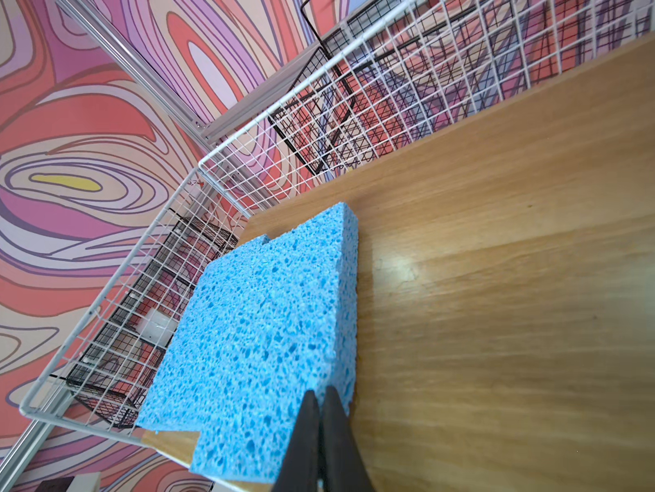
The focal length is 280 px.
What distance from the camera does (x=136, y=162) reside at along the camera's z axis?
58.9 cm

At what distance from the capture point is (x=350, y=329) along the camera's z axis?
0.382 feet

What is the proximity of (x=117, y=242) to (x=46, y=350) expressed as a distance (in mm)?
215

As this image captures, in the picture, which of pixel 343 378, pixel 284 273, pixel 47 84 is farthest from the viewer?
pixel 47 84

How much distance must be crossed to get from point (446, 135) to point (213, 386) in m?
0.186

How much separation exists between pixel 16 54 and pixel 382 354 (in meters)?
0.758

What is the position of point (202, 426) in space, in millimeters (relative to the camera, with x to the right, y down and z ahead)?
(-57, 77, 123)

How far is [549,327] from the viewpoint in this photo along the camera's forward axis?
8.7 centimetres

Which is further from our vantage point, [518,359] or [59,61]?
[59,61]

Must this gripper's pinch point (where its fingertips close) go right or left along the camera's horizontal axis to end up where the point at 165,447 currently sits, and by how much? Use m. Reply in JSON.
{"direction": "left", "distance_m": 0.092}

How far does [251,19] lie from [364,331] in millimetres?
498

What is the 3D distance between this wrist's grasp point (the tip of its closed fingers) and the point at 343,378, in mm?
14

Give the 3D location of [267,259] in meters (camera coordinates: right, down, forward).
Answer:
(-0.038, 0.008, 0.172)

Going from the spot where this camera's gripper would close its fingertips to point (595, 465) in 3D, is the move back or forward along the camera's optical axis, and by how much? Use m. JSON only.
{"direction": "back", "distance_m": 0.027}

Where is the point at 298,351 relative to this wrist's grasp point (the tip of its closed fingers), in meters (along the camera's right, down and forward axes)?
(-0.007, -0.010, 0.017)

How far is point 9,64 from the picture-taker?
45.4 centimetres

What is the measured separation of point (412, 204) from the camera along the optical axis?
0.506ft

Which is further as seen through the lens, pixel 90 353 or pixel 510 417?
pixel 90 353

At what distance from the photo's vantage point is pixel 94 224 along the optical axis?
1.756 ft

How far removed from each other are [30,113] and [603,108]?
0.760m

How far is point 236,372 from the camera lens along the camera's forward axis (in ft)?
0.425

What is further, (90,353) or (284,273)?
(90,353)

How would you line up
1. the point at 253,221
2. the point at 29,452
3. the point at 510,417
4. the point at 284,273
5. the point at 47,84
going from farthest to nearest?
the point at 47,84 → the point at 29,452 → the point at 253,221 → the point at 284,273 → the point at 510,417

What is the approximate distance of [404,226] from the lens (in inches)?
5.83

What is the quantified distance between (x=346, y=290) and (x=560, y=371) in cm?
7.4

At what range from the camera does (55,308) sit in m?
0.493

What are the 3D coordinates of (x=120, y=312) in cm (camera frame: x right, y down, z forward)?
(-42.2, 12.7, 54.5)
